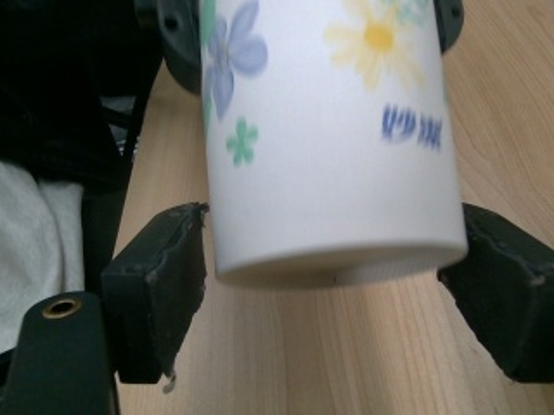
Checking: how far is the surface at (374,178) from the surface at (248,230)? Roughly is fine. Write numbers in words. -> three centimetres
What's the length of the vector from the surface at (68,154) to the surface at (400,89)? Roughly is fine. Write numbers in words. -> thirty-five centimetres
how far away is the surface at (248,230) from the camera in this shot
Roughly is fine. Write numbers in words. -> seven centimetres
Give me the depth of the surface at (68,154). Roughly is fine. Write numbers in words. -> thirty-five centimetres
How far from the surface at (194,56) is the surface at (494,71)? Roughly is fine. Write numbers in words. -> twenty-six centimetres
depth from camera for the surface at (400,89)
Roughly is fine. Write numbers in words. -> six centimetres
